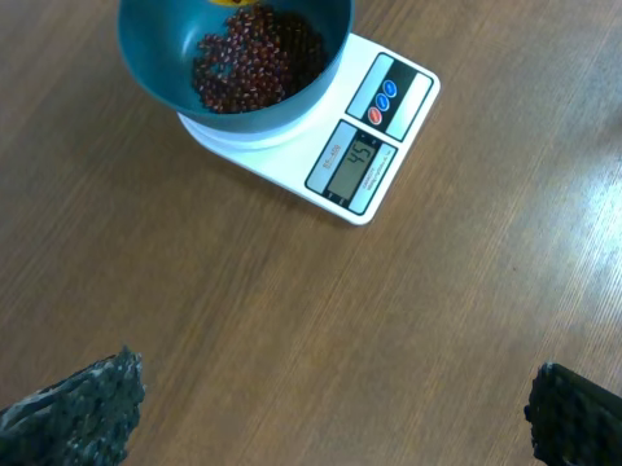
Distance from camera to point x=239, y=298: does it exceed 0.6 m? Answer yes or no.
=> no
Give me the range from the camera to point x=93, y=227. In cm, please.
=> 38.9 cm
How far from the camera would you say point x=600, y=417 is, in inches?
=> 2.8 in
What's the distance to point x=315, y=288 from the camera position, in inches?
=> 13.9 in
